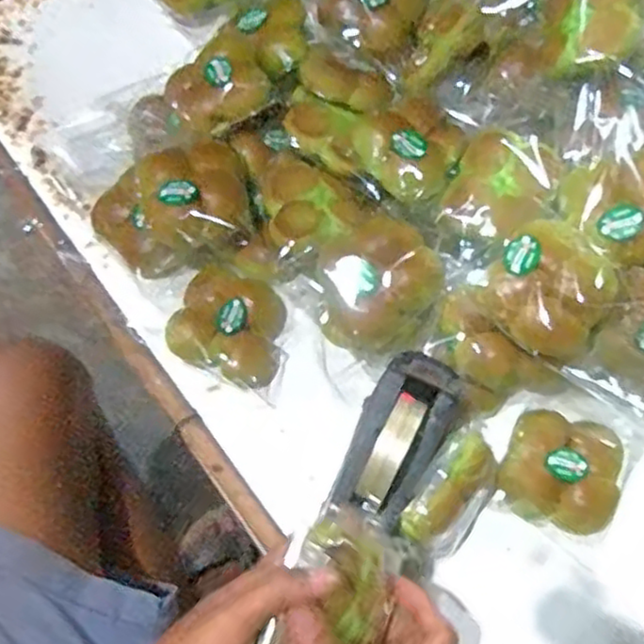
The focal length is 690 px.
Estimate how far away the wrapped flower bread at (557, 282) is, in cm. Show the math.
Opposite edges: (587, 241), (513, 340)
Real size ≈ 11.1 cm
Size in the image = √((587 - 513)² + (340 - 241)²) = 124 px
Distance = focal length · real size / size in the image = 690 · 11.1 / 124 = 61.8 cm
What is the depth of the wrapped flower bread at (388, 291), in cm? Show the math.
Opposite edges: (378, 211), (378, 353)
Real size ≈ 13.9 cm
Size in the image = 353 - 211 = 142 px
Distance = focal length · real size / size in the image = 690 · 13.9 / 142 = 67.5 cm
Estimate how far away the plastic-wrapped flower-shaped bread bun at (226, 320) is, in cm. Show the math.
Opposite edges: (170, 318), (278, 366)
Real size ≈ 12.1 cm
Size in the image = √((278 - 170)² + (366 - 318)²) = 118 px
Distance = focal length · real size / size in the image = 690 · 12.1 / 118 = 70.8 cm
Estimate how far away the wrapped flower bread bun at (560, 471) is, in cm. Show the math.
Opposite edges: (503, 457), (620, 494)
Real size ≈ 11.6 cm
Size in the image = √((620 - 503)² + (494 - 457)²) = 123 px
Distance = focal length · real size / size in the image = 690 · 11.6 / 123 = 65.1 cm
